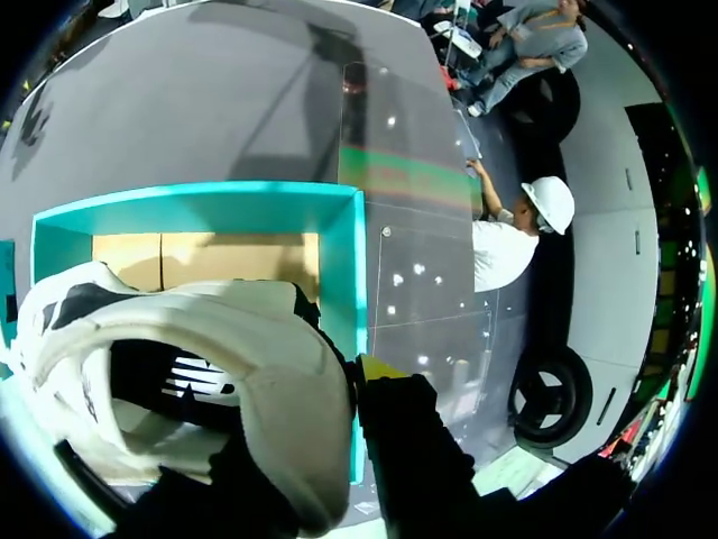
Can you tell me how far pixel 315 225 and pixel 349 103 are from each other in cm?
22.9

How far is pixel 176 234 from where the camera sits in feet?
0.787

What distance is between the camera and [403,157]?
13.79 inches

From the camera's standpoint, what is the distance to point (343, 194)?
0.175 meters

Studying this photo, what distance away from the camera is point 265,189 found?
0.155 meters

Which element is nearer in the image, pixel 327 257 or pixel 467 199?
pixel 327 257

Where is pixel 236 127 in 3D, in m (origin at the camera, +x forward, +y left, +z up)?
(0.265, 0.163, 0.200)

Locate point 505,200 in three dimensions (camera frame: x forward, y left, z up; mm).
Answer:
(1588, -1259, 559)

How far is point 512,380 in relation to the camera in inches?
68.36

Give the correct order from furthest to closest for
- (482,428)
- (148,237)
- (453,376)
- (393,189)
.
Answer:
(482,428)
(453,376)
(393,189)
(148,237)

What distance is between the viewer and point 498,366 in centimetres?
163.0

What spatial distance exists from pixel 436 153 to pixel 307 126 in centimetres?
23.1

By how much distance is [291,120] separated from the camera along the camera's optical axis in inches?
11.44

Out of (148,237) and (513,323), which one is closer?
(148,237)

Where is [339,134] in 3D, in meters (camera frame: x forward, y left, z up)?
(0.315, 0.018, 0.201)

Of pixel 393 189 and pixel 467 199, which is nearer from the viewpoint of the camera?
pixel 393 189

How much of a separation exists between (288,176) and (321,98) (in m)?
0.151

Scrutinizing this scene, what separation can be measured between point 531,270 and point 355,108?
220.4 cm

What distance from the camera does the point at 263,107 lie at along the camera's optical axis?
0.275 m

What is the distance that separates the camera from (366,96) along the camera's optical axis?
0.328 m

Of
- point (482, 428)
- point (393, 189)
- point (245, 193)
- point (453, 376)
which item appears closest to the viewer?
point (245, 193)

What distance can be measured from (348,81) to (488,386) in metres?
2.198

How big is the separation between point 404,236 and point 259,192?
24.3cm
